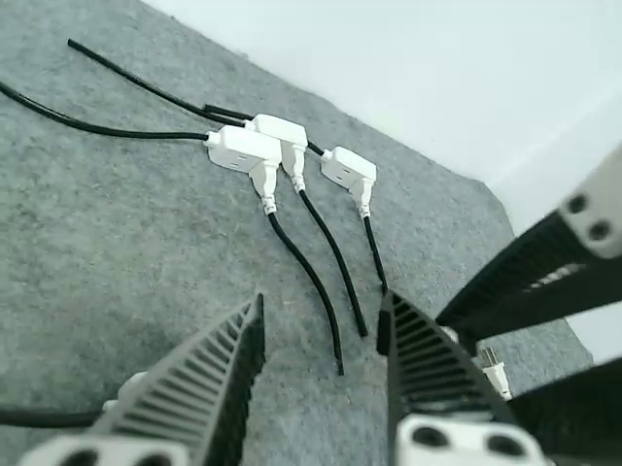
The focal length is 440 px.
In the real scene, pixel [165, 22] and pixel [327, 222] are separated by 23.9 cm, point to point.
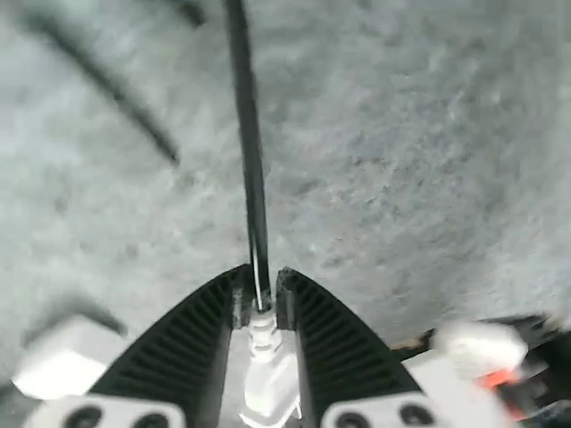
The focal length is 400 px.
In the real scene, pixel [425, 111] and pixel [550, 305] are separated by 16.5 cm, point to point.
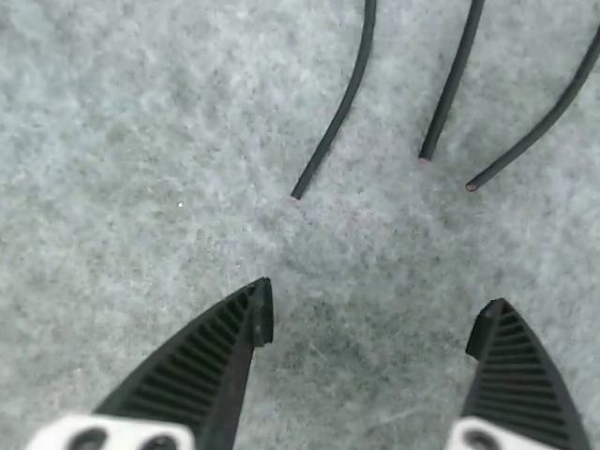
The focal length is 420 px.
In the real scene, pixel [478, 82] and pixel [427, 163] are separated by 3.5 cm, point to point.
